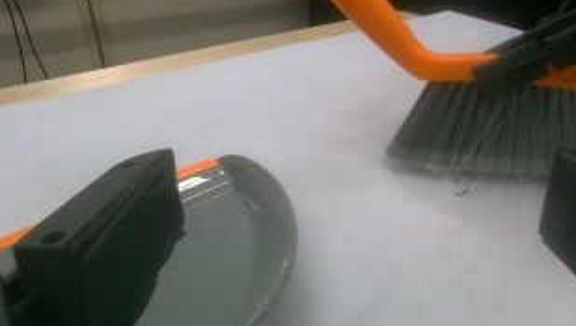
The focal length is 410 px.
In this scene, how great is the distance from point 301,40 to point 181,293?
18.45 inches

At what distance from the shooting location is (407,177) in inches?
11.01

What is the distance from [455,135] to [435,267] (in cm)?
10.2

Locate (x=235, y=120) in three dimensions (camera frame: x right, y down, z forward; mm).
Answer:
(-43, -37, 347)

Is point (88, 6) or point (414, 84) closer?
point (414, 84)

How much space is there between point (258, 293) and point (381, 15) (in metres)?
0.174

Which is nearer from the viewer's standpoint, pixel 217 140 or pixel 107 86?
pixel 217 140

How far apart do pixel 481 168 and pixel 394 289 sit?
0.396 ft

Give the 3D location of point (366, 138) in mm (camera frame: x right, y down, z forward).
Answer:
(64, -20, 322)

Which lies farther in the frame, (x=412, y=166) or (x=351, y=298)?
(x=412, y=166)

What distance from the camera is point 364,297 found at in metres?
0.200

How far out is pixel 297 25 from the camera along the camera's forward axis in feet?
6.080

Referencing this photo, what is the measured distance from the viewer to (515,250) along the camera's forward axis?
0.223m

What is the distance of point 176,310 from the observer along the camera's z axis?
0.642ft

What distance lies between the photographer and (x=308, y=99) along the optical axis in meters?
0.380

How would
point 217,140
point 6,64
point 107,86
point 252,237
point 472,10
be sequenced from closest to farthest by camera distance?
point 252,237
point 217,140
point 107,86
point 472,10
point 6,64

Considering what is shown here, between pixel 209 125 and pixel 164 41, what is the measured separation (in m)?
1.309

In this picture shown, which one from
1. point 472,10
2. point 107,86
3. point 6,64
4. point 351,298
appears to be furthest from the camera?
point 6,64

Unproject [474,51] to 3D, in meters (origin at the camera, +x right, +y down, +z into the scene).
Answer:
(0.246, -0.147, 0.507)

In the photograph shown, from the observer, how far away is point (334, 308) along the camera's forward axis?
0.196 meters

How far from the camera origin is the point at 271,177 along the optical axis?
226 millimetres

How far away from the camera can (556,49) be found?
0.709 ft

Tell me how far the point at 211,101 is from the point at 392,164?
177mm
